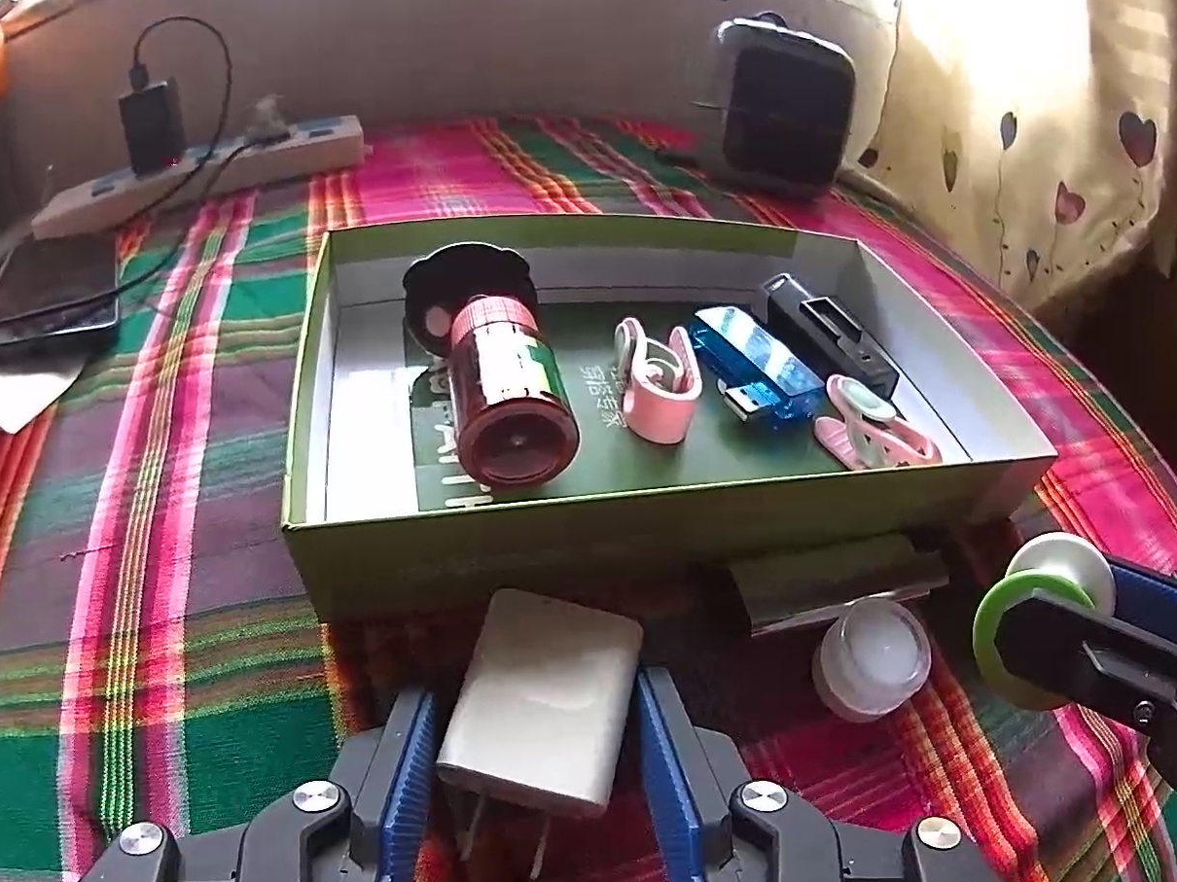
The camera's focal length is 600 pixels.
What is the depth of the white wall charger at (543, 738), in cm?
10.8
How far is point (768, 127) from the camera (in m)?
0.33
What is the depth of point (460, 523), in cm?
11.4
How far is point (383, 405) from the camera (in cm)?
18.2
